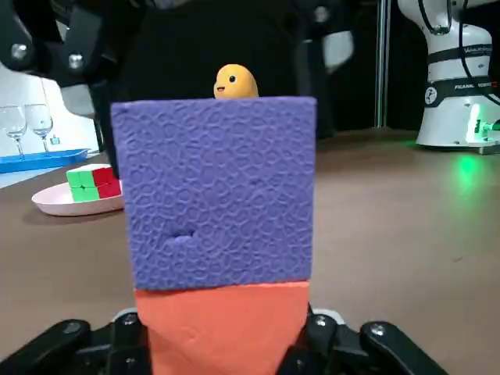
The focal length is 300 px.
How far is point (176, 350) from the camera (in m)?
0.100
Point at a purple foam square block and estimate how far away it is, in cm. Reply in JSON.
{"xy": [215, 191], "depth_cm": 8.7}
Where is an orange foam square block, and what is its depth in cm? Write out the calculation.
Position in the image: (226, 327)
Endpoints: (148, 335), (301, 327)
Apparent size = sqrt((301 - 148)^2 + (335 - 327)^2) = 153 px
Real size ≈ 5.1 cm
Depth = focal length * real size / apparent size = 300 * 5.1 / 153 = 10.0 cm
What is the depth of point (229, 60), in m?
1.207
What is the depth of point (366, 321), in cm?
17.1
